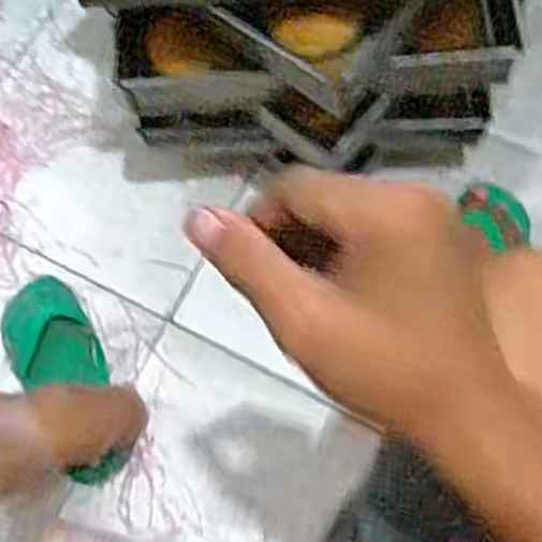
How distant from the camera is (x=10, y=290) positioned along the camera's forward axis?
3.335 feet

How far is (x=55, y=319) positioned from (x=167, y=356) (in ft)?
0.47

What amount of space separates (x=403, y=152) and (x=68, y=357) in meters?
0.47

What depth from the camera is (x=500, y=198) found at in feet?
3.21

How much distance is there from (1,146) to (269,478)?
58.0cm

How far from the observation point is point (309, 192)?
30.1 centimetres

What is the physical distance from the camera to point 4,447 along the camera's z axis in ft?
2.49

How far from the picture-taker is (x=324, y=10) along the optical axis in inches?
29.05

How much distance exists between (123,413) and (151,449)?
0.264 feet

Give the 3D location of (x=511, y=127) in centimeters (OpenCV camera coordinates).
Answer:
(32.9, -19.7, 105.0)

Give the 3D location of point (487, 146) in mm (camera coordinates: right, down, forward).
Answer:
(293, -169, 1041)

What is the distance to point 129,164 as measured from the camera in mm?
1059

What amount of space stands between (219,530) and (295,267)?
25.87 inches

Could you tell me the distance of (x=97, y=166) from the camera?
1.07 metres

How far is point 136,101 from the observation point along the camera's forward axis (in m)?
0.85

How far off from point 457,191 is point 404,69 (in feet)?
0.78

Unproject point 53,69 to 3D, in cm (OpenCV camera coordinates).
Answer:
(-33.3, -30.7, 114.9)

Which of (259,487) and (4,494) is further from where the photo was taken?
(259,487)

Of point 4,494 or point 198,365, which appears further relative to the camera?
point 198,365

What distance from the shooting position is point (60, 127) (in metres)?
1.10
